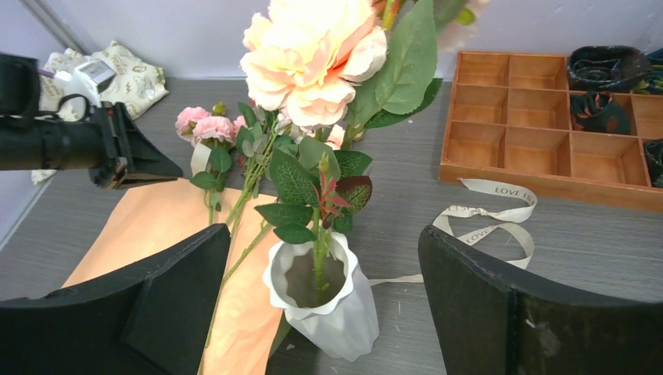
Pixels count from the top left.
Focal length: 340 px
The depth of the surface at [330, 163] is 18.5 cm.
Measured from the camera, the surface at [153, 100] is 74.9 cm away.
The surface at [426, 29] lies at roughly 13.8 cm from the camera.
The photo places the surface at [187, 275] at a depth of 10.7 cm.
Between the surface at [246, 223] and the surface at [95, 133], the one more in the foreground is the surface at [95, 133].
